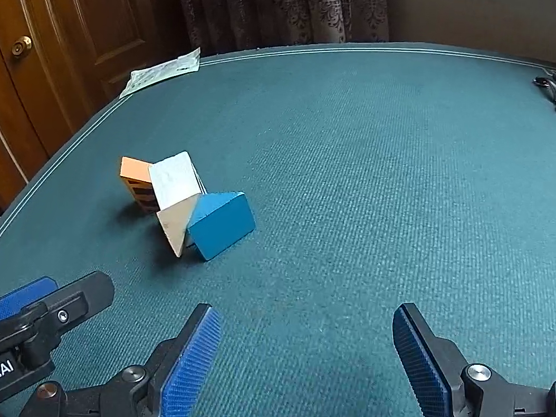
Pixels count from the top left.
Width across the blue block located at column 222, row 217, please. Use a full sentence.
The width of the blue block located at column 222, row 217 is 3.9cm.
